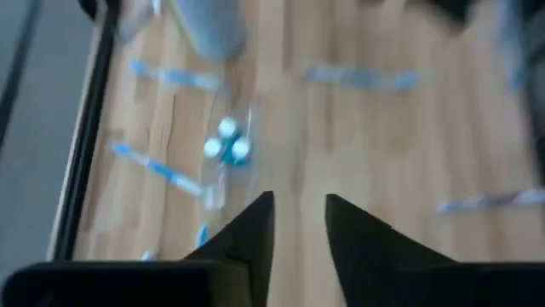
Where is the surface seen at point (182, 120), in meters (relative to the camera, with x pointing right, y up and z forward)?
(-0.158, 0.061, 0.471)

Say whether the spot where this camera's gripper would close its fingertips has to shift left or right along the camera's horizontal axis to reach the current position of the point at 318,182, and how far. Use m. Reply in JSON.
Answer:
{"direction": "right", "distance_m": 0.058}

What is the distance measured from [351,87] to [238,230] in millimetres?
448

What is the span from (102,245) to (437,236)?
0.513m

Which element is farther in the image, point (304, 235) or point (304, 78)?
point (304, 78)

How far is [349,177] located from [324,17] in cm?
30.3

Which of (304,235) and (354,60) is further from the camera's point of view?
(354,60)

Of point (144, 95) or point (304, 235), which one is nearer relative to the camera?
point (304, 235)

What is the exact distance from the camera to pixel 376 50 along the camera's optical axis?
1.611 ft

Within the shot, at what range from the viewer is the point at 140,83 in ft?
1.611

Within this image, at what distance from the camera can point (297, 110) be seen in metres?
0.469

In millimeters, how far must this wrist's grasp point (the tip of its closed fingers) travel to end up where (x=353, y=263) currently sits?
37

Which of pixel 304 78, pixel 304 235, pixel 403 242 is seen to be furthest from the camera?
pixel 304 78

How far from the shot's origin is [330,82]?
0.479m

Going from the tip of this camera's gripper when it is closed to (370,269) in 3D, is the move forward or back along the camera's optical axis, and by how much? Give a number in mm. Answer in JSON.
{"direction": "back", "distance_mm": 43}

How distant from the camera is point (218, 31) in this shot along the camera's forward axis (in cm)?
43.0

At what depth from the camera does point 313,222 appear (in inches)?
16.69

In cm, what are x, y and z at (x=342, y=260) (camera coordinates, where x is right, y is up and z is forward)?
(2.1, -3.3, 8.7)

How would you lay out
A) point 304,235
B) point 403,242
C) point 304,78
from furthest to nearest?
point 304,78 → point 304,235 → point 403,242

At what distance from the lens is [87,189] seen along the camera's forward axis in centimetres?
44.6

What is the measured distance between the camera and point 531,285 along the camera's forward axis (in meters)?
0.036

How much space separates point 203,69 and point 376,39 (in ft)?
1.045

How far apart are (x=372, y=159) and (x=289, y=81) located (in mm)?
194

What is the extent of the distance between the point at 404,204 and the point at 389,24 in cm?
32.6

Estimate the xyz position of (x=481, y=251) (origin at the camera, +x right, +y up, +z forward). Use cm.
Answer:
(30.7, -14.2, 40.5)

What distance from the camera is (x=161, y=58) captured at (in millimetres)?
502

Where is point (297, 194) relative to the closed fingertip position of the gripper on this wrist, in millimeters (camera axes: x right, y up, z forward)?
(26, -40, 326)
